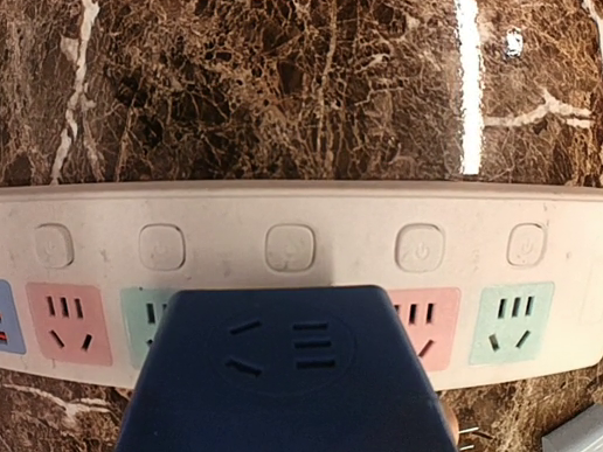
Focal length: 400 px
<question>How far from the camera would you say the spot at (253, 194) is? No need to be exact. Don't use digits.</question>
<answer>five inches</answer>
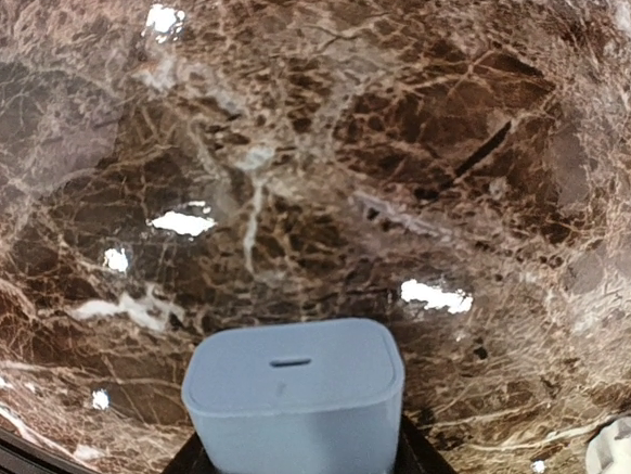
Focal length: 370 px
<question>How far from the camera would you say the spot at (310, 206) is? No need to be exact. Don't use digits.</question>
<answer>three inches</answer>
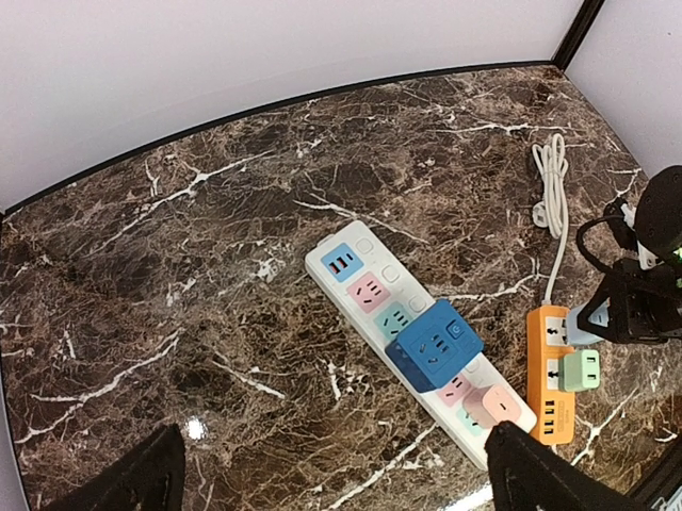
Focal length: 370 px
<question>How far from the camera would you say the spot at (231, 253) is? No need to be exact. Don't use digits.</question>
<answer>sixteen inches</answer>
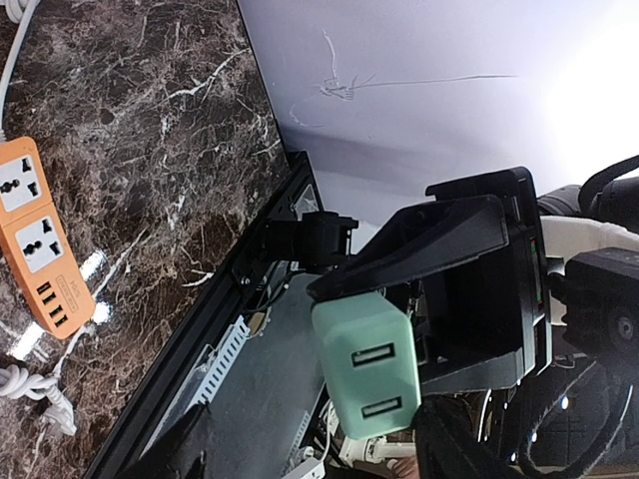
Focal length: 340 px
<question>How far from the camera would you say the spot at (469, 66) is? No need to be exact. Don't use digits.</question>
<answer>seventeen inches</answer>
